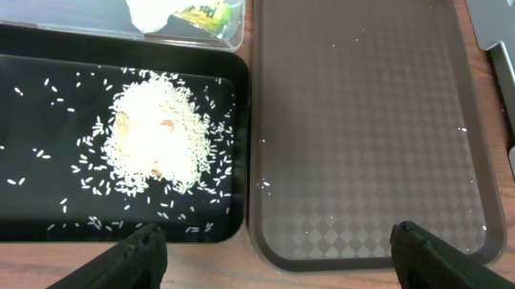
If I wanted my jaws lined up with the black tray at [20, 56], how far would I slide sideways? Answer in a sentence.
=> It comes to 261 mm left.
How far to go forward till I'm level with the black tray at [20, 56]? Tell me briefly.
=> Estimated 240 mm.
